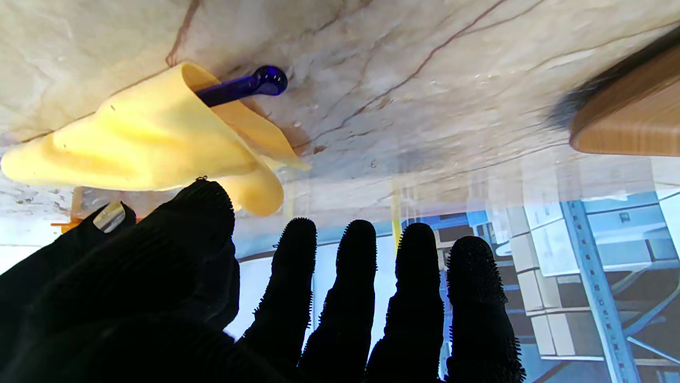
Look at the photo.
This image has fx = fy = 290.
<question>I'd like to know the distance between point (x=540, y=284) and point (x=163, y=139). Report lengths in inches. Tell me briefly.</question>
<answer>About 16 in, straight-line.</answer>
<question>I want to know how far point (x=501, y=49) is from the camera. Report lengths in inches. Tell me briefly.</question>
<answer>The camera is 3 in from point (x=501, y=49).</answer>
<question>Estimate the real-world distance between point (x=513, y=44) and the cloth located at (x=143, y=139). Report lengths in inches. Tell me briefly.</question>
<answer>My estimate is 5 in.</answer>
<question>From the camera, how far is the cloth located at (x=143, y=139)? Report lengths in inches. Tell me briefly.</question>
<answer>It's roughly 4 in from the lens.</answer>
